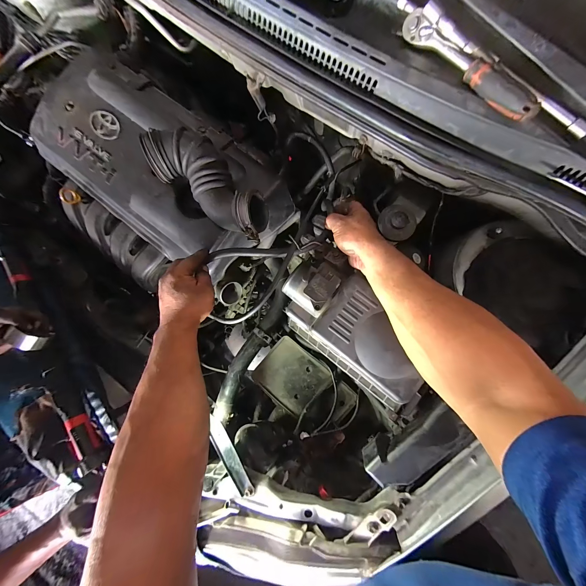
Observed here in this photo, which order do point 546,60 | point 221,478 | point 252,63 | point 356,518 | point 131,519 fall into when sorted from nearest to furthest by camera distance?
point 131,519, point 546,60, point 252,63, point 356,518, point 221,478

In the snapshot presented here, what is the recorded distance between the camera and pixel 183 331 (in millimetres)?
343

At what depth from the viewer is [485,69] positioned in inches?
10.81

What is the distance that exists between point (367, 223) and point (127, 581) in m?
0.456

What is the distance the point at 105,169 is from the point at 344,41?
0.514 metres

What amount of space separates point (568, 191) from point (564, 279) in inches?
5.49

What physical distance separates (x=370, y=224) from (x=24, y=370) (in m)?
0.724

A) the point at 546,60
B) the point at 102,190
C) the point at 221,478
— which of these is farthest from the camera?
the point at 102,190

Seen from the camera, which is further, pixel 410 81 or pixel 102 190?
pixel 102 190

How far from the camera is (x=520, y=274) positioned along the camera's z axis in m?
0.377

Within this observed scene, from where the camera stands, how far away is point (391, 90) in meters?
0.320

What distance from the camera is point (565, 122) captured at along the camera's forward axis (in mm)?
293

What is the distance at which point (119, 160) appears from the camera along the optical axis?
1.722ft

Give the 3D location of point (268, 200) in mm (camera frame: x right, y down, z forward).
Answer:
(-50, -188, 500)

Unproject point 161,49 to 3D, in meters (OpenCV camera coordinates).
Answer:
(-0.356, -0.662, 0.668)

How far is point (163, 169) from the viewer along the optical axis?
0.433 meters

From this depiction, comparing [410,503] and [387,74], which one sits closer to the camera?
[387,74]

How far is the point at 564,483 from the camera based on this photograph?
0.563 feet

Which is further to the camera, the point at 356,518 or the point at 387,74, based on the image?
the point at 356,518

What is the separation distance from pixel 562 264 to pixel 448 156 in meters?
0.256

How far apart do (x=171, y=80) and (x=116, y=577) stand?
3.326 feet

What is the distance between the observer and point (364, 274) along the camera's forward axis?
389mm

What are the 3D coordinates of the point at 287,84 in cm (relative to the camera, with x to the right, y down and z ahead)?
(-0.8, -29.8, 35.3)
